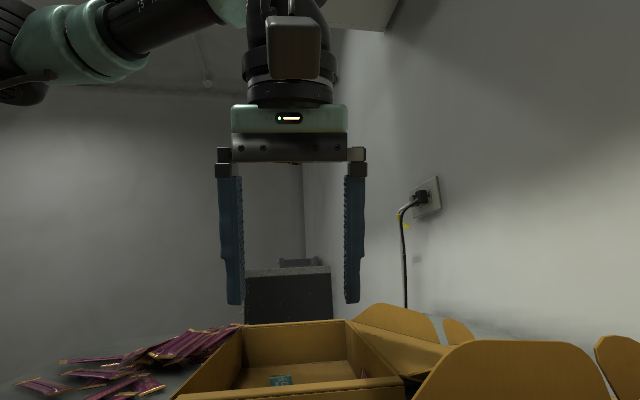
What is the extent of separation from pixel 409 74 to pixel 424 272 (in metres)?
0.48

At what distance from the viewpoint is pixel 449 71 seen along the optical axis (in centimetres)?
57.9

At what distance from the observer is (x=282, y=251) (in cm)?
269.1

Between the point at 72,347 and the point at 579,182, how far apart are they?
3.12 metres

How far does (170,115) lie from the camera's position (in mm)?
2803

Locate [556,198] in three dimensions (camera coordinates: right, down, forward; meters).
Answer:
(0.293, -0.002, 0.369)

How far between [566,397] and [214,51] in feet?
9.10

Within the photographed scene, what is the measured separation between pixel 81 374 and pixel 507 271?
0.56 m

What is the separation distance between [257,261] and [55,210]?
5.574ft

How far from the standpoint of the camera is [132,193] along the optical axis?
8.483 ft

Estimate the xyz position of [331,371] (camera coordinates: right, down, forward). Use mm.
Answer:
(12, 177, 308)

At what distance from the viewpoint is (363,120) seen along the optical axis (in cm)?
108.8

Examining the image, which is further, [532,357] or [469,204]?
[469,204]

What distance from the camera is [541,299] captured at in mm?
391

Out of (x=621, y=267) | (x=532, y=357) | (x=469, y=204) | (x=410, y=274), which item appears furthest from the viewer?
(x=410, y=274)

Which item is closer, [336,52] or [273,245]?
[336,52]

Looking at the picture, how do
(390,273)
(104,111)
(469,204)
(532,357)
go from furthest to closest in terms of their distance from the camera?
(104,111) → (390,273) → (469,204) → (532,357)

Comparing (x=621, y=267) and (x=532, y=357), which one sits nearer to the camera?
(x=532, y=357)

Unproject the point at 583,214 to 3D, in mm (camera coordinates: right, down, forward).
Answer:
(299, 16, 338)

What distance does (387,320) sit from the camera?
358 millimetres

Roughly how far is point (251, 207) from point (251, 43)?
260.3cm

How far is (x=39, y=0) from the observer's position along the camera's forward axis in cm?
188.3

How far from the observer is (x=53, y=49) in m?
0.26
